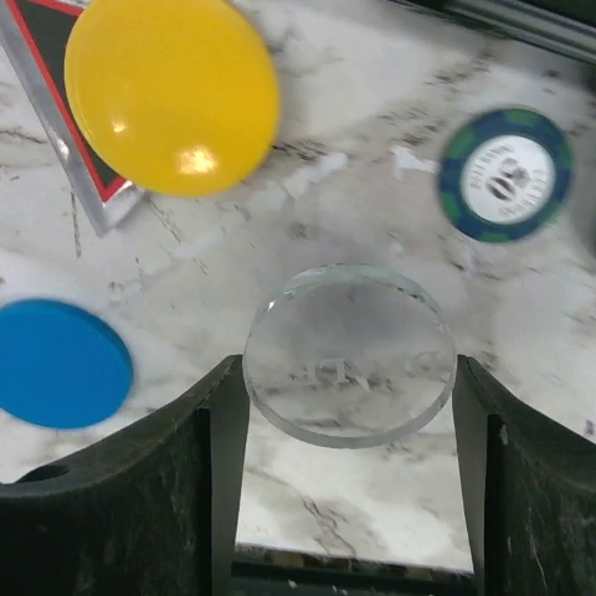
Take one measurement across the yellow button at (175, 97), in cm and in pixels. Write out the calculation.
Real span ≈ 4.9 cm
Opposite edges: (68, 97), (278, 97)
Span in the image = 278 - 68 = 210 px
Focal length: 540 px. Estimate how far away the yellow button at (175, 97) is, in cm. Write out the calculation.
Depth = focal length · real span / span in the image = 540 · 4.9 / 210 = 12.6 cm
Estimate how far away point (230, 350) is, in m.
0.183
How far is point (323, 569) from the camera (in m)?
0.245
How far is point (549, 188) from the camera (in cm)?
16.0
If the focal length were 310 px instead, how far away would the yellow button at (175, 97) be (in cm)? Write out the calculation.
Depth = focal length · real span / span in the image = 310 · 4.9 / 210 = 7.2 cm
